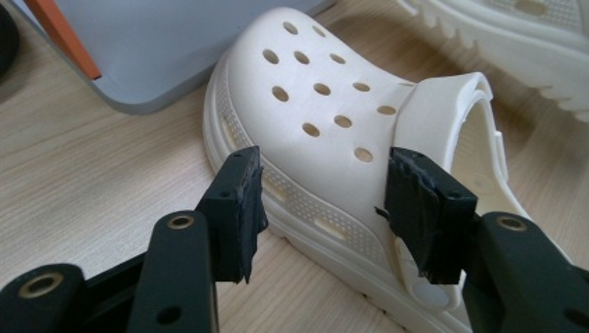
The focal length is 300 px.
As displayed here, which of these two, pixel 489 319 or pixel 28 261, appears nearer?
pixel 489 319

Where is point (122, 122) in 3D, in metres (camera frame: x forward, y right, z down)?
(0.187, -0.107, -0.027)

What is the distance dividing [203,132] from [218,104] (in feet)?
0.082

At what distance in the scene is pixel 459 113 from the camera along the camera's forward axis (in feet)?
0.385

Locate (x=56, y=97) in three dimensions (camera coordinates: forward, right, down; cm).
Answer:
(18.1, -14.5, -4.2)

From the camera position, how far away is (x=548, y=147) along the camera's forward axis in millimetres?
296

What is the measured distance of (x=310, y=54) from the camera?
16.7 cm

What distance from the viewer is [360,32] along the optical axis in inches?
11.31

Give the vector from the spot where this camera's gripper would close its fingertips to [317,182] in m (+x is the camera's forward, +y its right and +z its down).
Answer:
(0.028, 0.001, 0.000)

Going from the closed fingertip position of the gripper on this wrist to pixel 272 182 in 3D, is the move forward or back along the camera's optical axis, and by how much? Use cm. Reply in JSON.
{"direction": "forward", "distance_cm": 3.8}

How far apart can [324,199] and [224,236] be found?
7.5cm

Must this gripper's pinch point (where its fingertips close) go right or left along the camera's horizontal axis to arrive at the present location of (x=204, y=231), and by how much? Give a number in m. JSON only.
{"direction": "left", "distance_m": 0.029}

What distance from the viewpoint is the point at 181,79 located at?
0.199 metres

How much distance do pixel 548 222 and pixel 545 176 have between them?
4.8 cm

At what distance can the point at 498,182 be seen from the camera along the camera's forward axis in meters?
0.172

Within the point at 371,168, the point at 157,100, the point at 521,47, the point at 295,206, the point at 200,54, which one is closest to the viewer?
the point at 371,168

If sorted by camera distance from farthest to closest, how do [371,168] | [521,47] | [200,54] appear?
[521,47], [200,54], [371,168]

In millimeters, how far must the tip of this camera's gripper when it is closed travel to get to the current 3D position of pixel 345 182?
28

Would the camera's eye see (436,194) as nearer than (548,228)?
Yes

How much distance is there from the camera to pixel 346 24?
0.287 m

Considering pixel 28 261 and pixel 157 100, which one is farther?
pixel 157 100

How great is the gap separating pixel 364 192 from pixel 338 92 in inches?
2.30

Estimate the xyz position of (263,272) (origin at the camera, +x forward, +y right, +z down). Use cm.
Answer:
(17.4, -1.8, 6.1)

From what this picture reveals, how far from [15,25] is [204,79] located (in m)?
0.120

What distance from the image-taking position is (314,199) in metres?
0.145

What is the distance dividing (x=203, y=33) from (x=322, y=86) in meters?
0.118

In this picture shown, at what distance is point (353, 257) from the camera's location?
0.497 ft
